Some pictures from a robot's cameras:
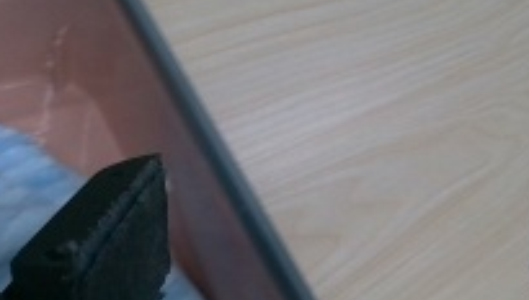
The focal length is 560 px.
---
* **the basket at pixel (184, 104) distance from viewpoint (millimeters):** 193
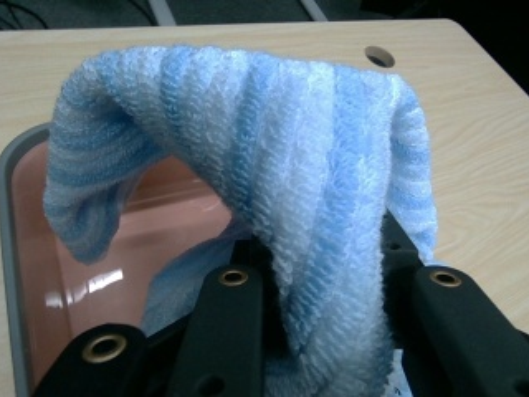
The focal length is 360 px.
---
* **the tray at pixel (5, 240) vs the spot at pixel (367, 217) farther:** tray at pixel (5, 240)
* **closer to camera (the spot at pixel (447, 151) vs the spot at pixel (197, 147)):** spot at pixel (197, 147)
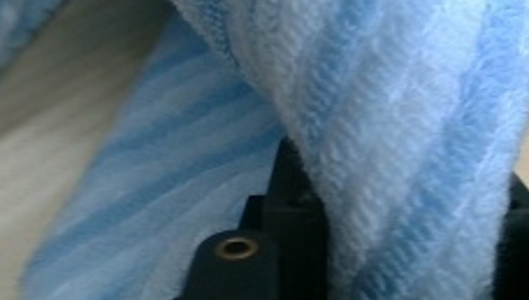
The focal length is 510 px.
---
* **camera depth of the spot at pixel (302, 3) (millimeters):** 80
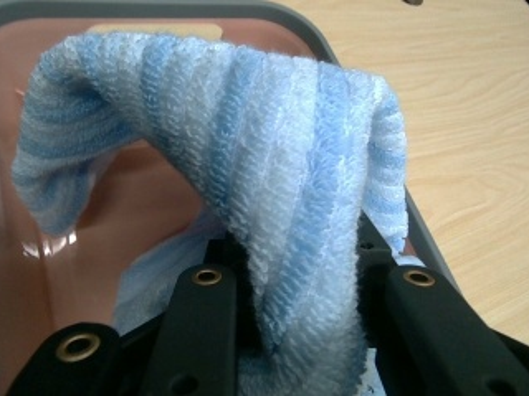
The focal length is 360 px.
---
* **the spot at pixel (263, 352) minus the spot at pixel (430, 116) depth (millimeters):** -297
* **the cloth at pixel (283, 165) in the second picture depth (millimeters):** 76
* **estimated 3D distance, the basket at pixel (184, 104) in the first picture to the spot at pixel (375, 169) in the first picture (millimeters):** 144
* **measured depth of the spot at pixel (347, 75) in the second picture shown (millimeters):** 83
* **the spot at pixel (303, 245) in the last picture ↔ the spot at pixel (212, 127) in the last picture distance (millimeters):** 32
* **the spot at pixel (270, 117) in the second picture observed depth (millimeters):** 78
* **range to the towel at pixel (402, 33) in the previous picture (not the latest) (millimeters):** 75
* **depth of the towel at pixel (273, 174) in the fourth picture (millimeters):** 75
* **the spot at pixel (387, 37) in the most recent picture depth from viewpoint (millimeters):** 412
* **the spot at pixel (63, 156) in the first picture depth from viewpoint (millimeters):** 266
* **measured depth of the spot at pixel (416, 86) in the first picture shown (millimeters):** 341
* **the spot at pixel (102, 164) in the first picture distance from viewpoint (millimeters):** 268
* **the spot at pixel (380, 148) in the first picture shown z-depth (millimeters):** 312
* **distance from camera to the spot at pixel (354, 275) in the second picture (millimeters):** 72
